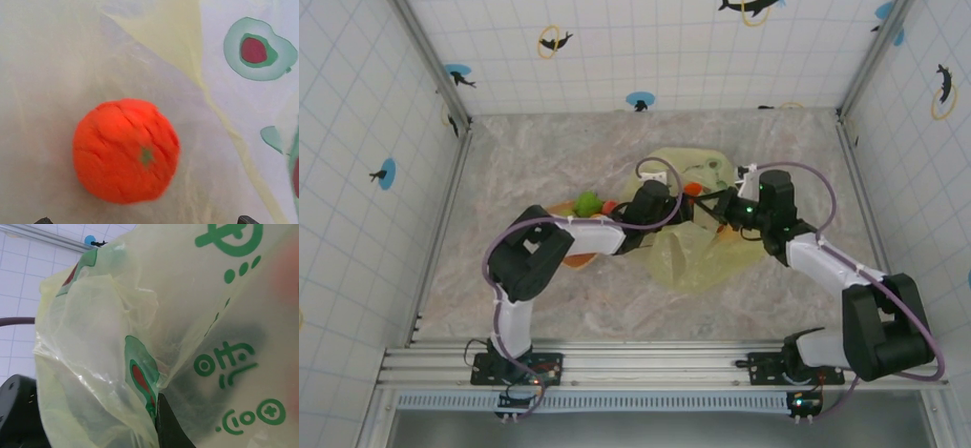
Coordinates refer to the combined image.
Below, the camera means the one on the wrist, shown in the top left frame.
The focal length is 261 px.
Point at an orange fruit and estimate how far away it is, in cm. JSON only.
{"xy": [126, 150], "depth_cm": 13.7}
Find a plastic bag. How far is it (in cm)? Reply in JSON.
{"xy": [10, 101], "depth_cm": 15.3}
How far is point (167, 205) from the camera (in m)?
0.194
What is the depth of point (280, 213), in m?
0.282
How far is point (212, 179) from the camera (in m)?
0.234
